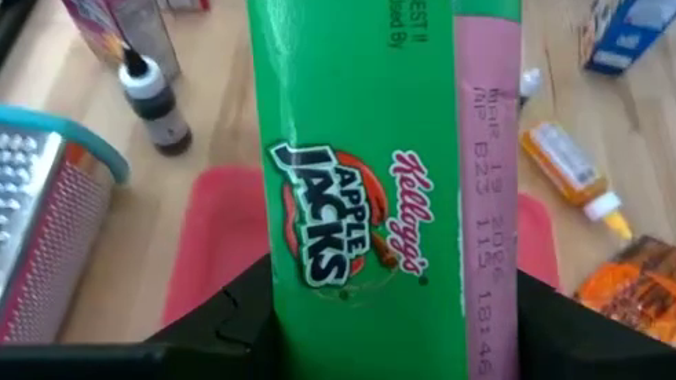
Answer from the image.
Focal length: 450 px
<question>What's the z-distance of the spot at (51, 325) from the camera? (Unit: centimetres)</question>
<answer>29.6 centimetres</answer>
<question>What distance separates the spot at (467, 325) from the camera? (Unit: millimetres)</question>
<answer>63 millimetres</answer>
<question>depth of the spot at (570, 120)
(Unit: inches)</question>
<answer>17.2 inches</answer>
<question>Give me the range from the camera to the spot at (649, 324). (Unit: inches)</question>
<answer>13.6 inches</answer>
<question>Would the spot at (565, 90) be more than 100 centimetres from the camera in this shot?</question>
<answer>no</answer>
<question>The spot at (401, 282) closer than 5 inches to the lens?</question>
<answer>yes</answer>
